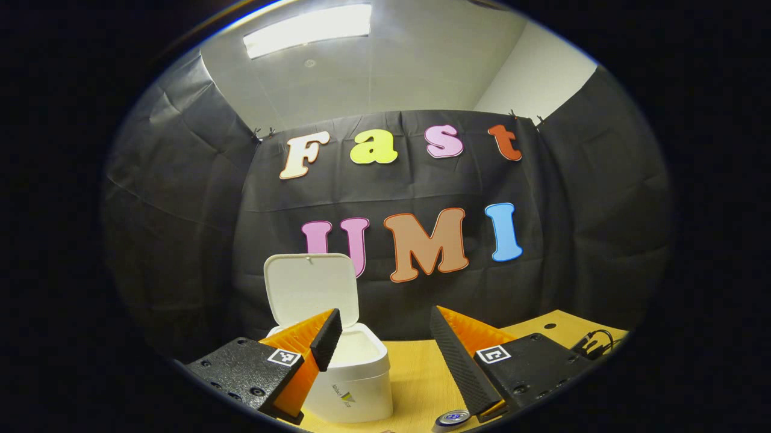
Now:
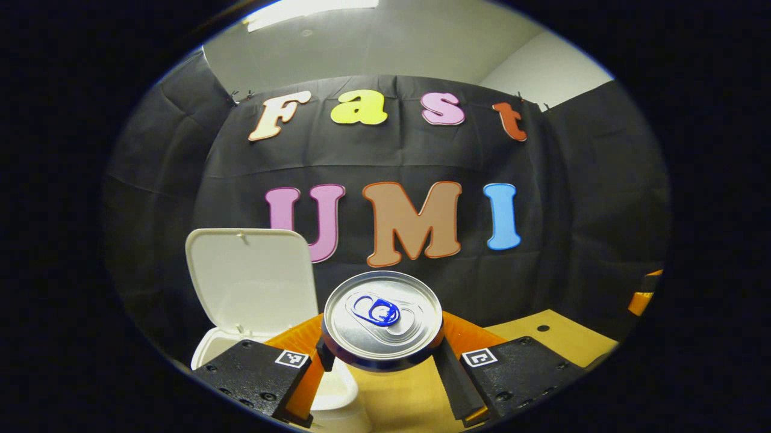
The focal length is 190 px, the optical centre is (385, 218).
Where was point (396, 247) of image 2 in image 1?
[413, 265]
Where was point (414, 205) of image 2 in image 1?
[425, 230]
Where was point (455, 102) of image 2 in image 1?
[454, 133]
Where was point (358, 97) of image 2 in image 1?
[371, 137]
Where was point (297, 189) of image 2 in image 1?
[329, 222]
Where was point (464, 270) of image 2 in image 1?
[474, 281]
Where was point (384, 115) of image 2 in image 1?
[395, 154]
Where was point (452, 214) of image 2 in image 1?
[458, 235]
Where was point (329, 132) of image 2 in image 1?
[351, 172]
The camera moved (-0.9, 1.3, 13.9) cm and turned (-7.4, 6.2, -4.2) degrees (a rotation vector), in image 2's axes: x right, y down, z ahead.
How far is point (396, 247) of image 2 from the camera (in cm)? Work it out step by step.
Match in image 1: (413, 265)
Lens distortion: too large to triangulate
Depth ≈ 59.9 cm
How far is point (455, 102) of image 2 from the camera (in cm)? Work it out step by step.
Match in image 1: (454, 133)
Lens distortion: too large to triangulate
Depth ≈ 60.8 cm
